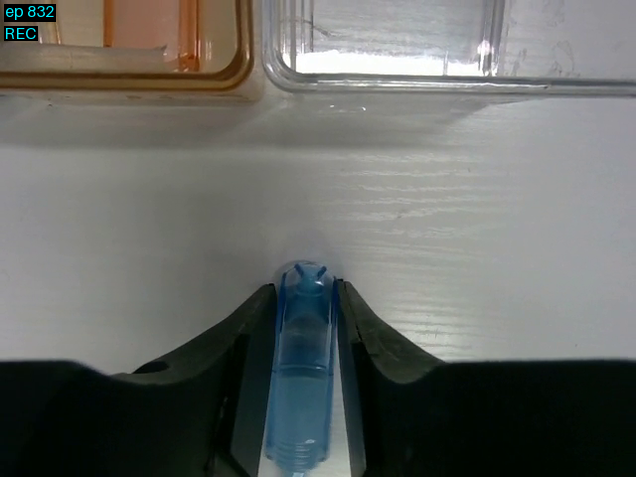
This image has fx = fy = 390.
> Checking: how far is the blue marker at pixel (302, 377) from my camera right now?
6 inches
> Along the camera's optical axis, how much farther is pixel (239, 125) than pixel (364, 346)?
2 inches
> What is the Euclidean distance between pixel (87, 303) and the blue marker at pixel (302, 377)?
3 inches
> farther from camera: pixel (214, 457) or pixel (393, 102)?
pixel (393, 102)
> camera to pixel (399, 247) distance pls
6 inches
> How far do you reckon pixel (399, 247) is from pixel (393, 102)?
2 inches
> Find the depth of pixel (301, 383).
6 inches
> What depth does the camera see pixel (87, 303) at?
6 inches
